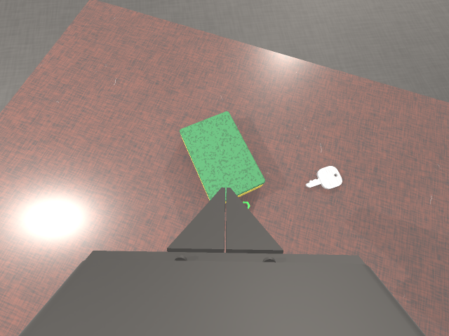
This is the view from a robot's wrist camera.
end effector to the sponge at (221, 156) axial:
96 mm.
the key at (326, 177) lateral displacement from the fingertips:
Right 126 mm.
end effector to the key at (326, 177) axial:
104 mm.
